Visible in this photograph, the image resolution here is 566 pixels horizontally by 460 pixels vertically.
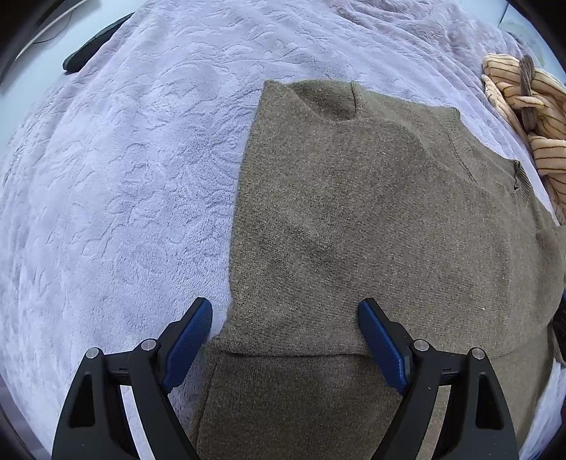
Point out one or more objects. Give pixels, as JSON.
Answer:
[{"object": "lilac blanket", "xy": [124, 177]}, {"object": "olive-brown knit sweater", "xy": [371, 219]}]

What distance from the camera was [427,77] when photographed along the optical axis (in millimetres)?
217
